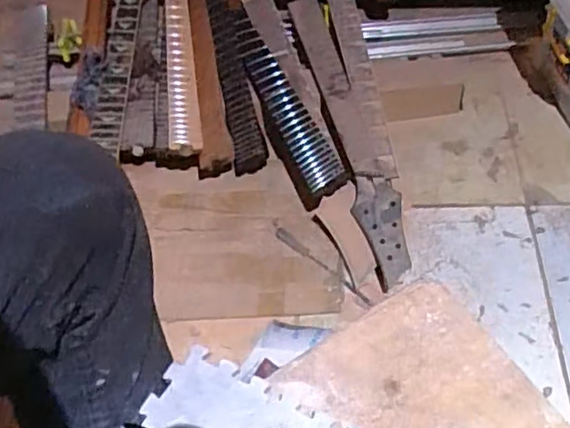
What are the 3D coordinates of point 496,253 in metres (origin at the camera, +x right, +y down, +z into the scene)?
(0.354, 0.067, 0.998)

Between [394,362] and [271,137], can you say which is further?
[271,137]

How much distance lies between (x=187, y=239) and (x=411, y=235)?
1.262 feet

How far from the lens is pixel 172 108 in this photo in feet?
3.780

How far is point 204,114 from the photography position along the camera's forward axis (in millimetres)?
1102

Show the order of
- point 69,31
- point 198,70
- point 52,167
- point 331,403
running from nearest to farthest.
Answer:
point 52,167, point 331,403, point 198,70, point 69,31

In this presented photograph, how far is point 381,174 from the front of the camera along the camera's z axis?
1.022 m

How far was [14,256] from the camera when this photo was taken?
1.301 feet

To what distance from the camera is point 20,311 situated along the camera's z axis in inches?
15.94

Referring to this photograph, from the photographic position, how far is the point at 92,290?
0.434 m

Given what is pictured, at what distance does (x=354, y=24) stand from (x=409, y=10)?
19.9 cm

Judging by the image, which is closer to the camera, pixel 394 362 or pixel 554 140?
pixel 394 362

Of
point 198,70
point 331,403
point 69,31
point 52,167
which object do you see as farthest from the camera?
point 69,31

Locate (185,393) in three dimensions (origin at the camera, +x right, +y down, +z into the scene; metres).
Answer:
(-0.077, 0.142, 0.513)

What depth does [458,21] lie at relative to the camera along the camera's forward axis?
1.325 m

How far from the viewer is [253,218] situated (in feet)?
3.536

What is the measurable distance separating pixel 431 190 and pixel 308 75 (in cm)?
33.3

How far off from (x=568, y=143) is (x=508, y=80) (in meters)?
0.195

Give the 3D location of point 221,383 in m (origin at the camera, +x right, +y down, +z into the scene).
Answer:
(-0.049, 0.135, 0.512)

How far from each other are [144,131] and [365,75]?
0.417 metres

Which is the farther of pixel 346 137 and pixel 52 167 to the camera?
pixel 346 137

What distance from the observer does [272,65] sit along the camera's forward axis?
1.149 m

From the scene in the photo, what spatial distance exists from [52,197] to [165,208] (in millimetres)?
719
